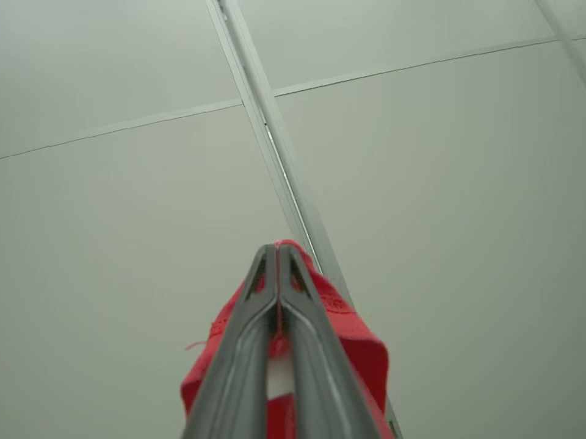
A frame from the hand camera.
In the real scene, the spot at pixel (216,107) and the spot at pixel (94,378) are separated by 56.7 cm, point to point.
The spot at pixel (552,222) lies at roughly 76.3 cm from the camera.
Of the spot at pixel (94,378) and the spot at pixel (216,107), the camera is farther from the spot at pixel (216,107).
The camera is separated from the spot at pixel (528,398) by 63.0 cm.
